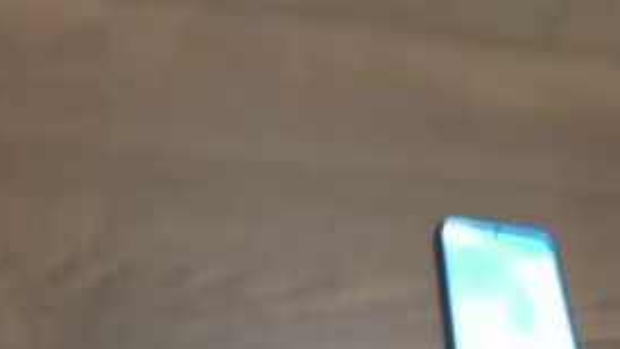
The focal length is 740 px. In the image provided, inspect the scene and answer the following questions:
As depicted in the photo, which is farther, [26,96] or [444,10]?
[444,10]

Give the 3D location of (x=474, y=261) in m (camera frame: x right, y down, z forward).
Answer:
(0.099, 0.053, 0.448)

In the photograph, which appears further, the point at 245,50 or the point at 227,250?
the point at 245,50

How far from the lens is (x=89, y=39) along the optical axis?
0.521m

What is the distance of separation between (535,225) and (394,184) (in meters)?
0.097

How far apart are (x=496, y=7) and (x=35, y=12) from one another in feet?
1.189

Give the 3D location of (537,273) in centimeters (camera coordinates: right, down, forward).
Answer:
(13.8, 6.0, 45.3)

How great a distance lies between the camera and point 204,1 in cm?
57.9

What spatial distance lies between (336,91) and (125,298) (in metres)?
0.230

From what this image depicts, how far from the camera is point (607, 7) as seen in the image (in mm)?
621

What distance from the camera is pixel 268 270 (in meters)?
0.421

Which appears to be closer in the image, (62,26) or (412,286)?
(412,286)

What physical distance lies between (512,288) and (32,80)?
13.09 inches

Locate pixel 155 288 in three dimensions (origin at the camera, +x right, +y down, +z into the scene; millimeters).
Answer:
(-84, 62, 396)

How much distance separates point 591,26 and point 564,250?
0.794 feet

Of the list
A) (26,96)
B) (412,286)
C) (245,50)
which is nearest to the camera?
(412,286)

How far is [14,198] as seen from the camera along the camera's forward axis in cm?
41.4

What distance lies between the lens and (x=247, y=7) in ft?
1.922

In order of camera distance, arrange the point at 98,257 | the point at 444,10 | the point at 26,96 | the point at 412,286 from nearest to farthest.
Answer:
the point at 98,257 < the point at 412,286 < the point at 26,96 < the point at 444,10

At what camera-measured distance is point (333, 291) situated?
1.382 feet

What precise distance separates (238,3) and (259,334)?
0.969ft

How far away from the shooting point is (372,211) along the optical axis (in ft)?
1.538

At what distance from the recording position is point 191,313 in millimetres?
390
